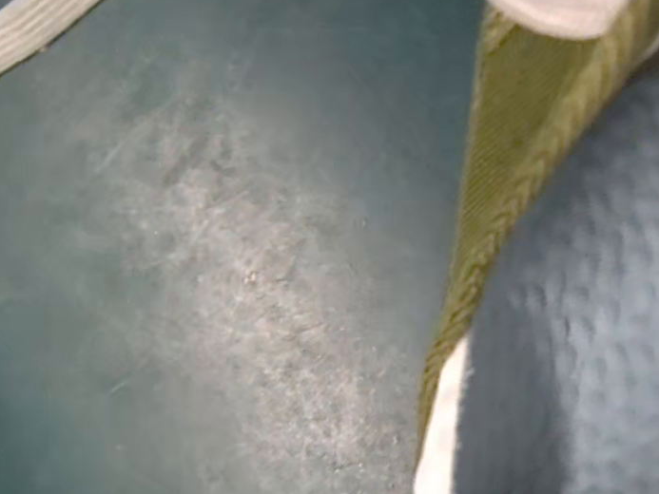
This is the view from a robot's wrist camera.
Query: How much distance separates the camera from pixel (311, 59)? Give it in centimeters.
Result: 18.0 centimeters.
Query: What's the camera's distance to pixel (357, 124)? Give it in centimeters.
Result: 17.8 centimeters.
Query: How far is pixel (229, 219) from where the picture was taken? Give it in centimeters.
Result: 18.9 centimeters.
